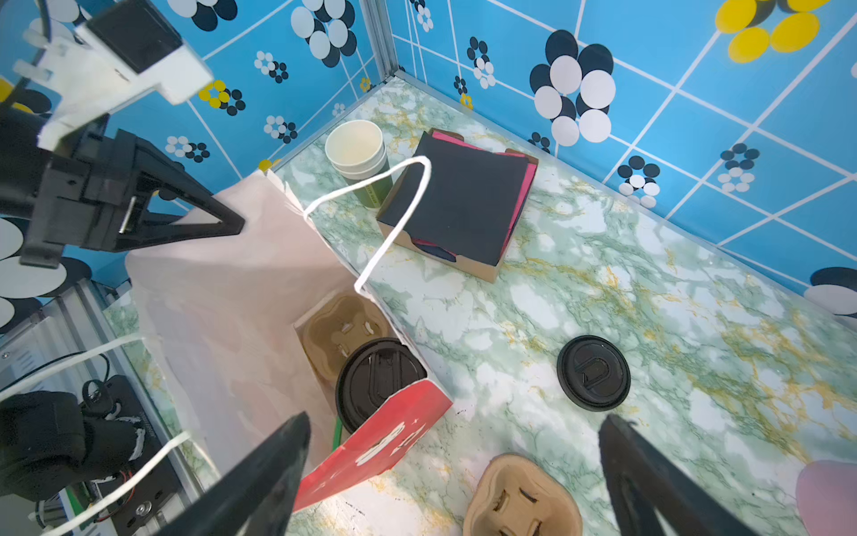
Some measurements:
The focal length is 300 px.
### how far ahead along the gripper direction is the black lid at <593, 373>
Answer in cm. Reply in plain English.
Measured along the approach axis, the fingertips are short of the black lid at <593, 373> by 22.6cm.

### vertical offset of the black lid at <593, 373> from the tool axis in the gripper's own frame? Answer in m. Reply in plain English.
The gripper's vertical error to the black lid at <593, 373>, expressed in its own frame, is 0.205m down.

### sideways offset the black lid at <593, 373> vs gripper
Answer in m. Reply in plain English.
With respect to the gripper tips, the lateral displacement of the black lid at <593, 373> is 0.189m to the right.

